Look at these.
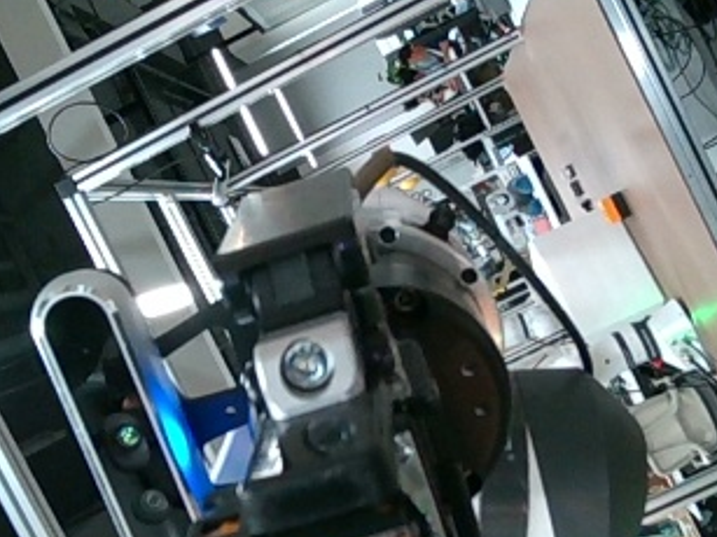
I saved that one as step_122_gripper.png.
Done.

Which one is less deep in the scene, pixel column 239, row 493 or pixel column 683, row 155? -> The nearer one is pixel column 239, row 493.
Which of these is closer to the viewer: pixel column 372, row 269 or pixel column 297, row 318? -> Closer: pixel column 297, row 318
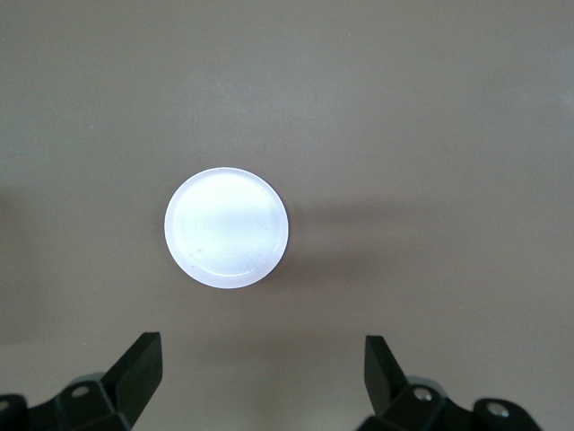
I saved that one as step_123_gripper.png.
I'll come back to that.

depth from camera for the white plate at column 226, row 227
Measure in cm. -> The white plate at column 226, row 227 sits about 53.2 cm away.
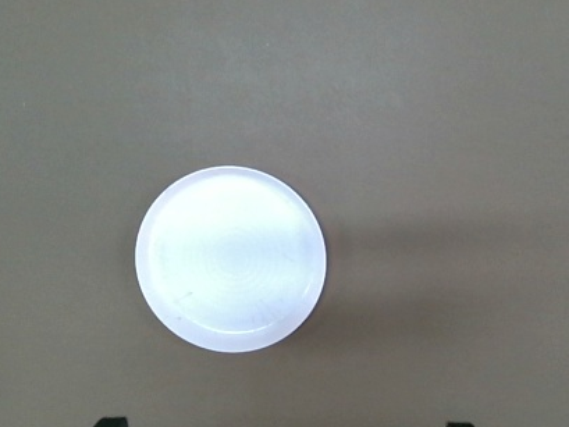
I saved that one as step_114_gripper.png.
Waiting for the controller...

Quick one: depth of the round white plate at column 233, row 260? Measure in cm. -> The round white plate at column 233, row 260 sits about 54.0 cm away.
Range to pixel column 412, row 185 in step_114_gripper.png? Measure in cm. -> Roughly 52.3 cm from the viewpoint.
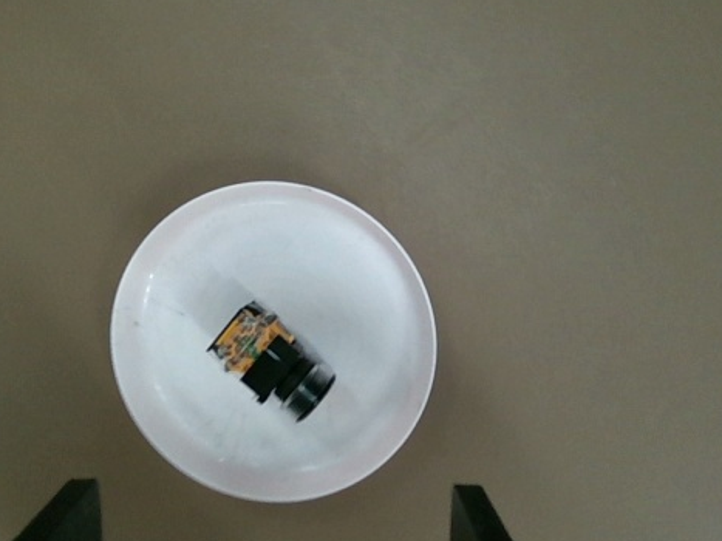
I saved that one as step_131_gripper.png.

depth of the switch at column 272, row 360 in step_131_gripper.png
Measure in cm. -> Maybe 32.0 cm.
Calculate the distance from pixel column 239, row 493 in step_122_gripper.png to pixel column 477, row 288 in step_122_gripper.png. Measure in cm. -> Estimated: 13.3 cm.
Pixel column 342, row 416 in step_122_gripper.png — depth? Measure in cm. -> It's 15.5 cm away.
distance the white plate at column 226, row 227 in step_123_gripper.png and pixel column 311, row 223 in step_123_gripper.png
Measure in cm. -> ~13.1 cm
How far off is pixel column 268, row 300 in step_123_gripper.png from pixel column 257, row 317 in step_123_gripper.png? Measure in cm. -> roughly 3.4 cm
